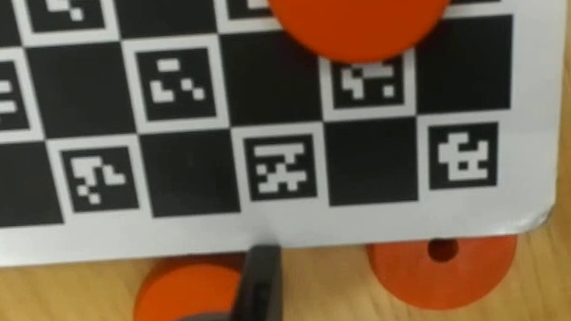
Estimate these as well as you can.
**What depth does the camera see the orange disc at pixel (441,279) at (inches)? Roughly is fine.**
7

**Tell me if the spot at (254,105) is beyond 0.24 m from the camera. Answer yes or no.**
no

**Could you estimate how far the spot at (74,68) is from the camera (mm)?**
145

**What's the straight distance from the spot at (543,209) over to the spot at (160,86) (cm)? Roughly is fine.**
9

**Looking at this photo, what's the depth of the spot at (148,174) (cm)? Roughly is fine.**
15

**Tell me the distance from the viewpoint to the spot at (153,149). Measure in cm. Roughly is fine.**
15

